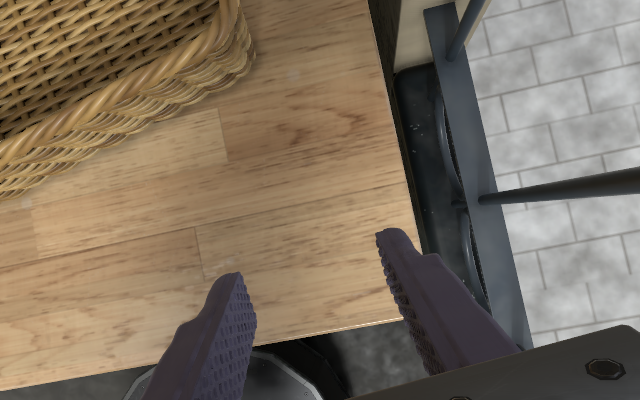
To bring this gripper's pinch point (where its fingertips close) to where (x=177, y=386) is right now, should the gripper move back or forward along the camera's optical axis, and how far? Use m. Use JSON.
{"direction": "back", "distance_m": 0.074}

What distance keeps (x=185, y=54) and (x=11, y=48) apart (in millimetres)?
212

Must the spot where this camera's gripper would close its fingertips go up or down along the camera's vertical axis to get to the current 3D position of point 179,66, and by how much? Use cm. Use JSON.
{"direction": "up", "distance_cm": 10.3}

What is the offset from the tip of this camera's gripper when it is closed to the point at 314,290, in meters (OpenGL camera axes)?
(-0.002, -0.033, -0.138)

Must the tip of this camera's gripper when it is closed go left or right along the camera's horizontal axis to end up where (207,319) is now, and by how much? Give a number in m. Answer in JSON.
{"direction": "left", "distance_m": 0.034}

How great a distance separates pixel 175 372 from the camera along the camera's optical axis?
0.378 ft

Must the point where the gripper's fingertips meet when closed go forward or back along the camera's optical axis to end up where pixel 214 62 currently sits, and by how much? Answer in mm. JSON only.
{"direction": "forward", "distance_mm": 85}

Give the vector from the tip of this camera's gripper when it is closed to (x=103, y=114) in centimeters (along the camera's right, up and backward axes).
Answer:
(-12.5, 8.2, -7.9)

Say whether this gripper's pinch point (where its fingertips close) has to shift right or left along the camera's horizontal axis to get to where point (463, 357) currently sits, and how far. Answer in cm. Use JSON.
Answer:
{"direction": "right", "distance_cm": 3.1}

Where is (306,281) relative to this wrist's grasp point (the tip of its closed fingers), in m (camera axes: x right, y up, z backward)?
(-0.008, -0.027, -0.139)

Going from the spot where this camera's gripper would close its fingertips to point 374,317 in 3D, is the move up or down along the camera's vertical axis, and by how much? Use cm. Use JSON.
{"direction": "down", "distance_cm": 5.1}

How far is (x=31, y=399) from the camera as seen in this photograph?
4.360 ft

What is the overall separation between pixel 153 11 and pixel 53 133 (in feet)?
0.467

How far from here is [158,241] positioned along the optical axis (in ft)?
1.106

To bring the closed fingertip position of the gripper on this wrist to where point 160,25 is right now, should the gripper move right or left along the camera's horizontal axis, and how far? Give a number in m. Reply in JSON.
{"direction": "left", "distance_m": 0.117}

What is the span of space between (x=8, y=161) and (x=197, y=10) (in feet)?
0.552

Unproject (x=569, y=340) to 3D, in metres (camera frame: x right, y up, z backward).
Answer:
(0.039, -0.022, -0.070)

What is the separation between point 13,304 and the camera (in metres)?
0.350

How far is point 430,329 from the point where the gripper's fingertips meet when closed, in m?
0.085

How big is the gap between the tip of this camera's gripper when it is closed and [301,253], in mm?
141
